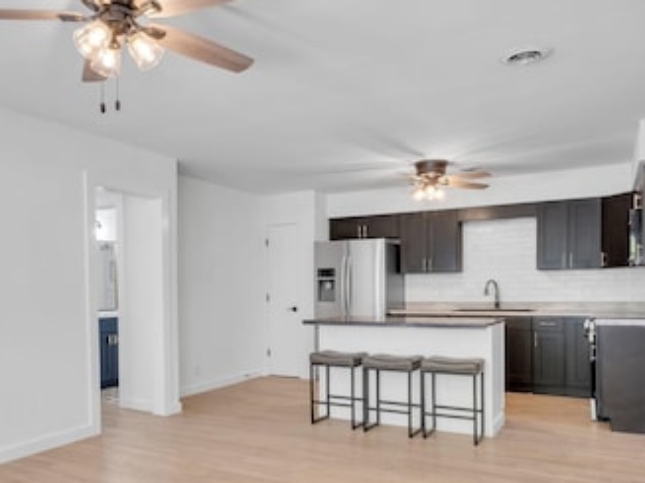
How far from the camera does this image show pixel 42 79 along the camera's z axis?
3443mm

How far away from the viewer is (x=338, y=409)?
5470mm

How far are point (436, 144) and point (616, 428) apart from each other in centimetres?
280

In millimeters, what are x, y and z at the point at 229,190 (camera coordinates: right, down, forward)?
(-1236, -652, 7462)

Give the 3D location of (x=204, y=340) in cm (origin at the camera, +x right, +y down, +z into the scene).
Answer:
(-144, 119, 676)

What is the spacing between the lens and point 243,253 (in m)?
7.69

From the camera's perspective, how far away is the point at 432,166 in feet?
19.3

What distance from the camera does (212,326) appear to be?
693cm

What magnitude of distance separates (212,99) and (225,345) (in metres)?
3.99

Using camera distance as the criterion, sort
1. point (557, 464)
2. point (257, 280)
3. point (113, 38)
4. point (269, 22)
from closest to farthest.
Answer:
1. point (113, 38)
2. point (269, 22)
3. point (557, 464)
4. point (257, 280)

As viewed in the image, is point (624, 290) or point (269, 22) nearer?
point (269, 22)

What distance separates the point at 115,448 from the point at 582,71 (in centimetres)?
409

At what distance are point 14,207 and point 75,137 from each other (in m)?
0.84

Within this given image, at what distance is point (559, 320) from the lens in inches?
256

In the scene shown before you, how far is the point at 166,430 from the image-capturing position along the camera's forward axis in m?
4.78

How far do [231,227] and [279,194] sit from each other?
0.90 meters

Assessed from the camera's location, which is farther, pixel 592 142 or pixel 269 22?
pixel 592 142

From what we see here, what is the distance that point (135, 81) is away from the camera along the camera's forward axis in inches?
140

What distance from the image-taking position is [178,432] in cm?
473

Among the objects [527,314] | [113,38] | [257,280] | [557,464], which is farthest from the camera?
[257,280]

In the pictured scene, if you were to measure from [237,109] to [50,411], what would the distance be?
8.86ft

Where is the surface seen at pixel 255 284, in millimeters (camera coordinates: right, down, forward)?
(-958, 611, 7892)

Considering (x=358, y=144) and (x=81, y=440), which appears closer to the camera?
(x=81, y=440)
